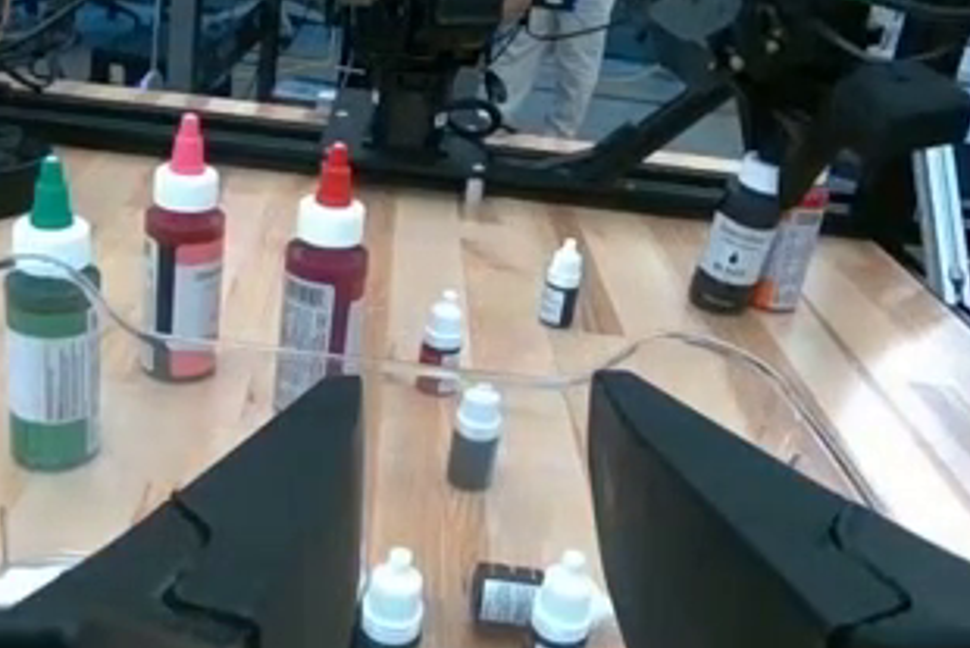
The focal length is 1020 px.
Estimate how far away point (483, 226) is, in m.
0.710
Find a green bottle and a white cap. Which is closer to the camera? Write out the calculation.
Green bottle: at (54, 320), depth ≈ 37.0 cm
White cap: at (395, 608), depth ≈ 29.6 cm
Depths: 29.6 < 37.0
Answer: white cap
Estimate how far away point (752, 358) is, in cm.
56.0
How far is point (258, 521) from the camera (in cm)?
7.2
